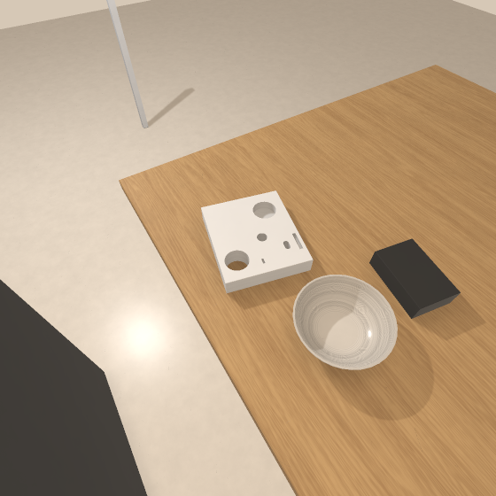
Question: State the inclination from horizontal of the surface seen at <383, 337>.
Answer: 57°

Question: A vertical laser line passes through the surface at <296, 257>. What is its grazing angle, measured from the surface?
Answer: 90°

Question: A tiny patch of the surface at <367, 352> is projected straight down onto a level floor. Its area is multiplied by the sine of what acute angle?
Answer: 47°

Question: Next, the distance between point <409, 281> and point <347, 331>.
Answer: 13.8 centimetres

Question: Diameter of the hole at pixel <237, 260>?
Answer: 4.5 centimetres

